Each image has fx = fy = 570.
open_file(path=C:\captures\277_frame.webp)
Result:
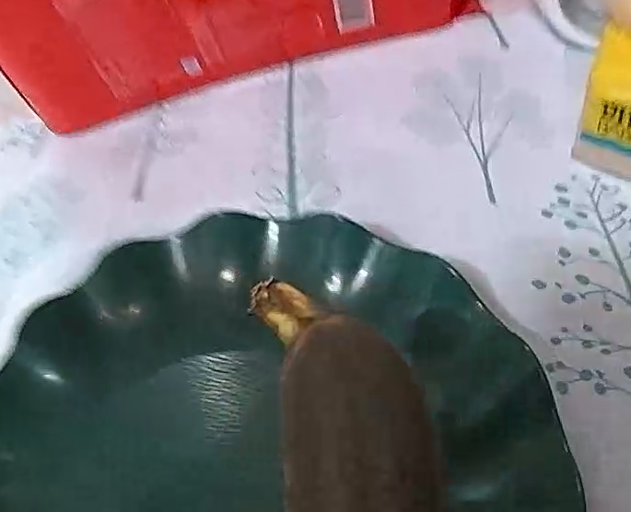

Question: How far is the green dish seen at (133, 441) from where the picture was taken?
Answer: roughly 7.8 in

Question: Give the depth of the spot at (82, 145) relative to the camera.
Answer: roughly 13.6 in

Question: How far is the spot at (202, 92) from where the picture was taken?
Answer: roughly 13.7 in

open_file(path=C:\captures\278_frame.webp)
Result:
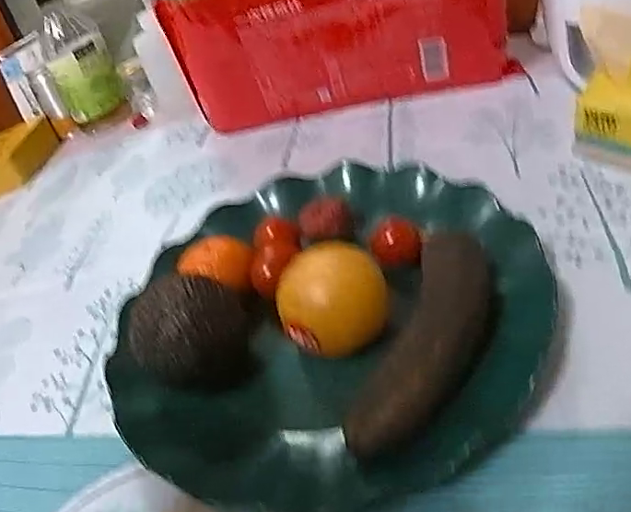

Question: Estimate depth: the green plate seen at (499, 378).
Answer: roughly 9.3 in

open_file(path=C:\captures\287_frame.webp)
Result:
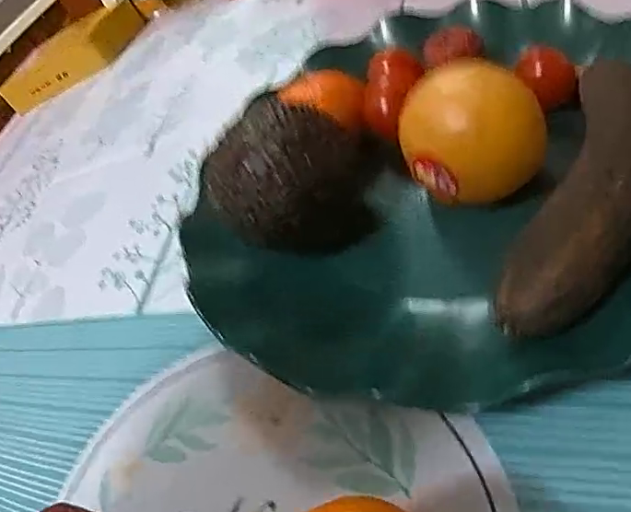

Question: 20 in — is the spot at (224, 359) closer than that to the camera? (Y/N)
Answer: Y

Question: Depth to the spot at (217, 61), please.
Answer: roughly 17.2 in

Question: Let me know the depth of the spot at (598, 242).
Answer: roughly 6.0 in

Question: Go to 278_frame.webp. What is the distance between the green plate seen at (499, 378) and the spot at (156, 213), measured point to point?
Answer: roughly 12.6 in

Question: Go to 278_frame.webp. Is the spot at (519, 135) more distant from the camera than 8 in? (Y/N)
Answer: Y

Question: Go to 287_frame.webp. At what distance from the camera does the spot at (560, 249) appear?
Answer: roughly 6.1 in

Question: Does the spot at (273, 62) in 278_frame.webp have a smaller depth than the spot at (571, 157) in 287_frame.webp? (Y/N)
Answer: N

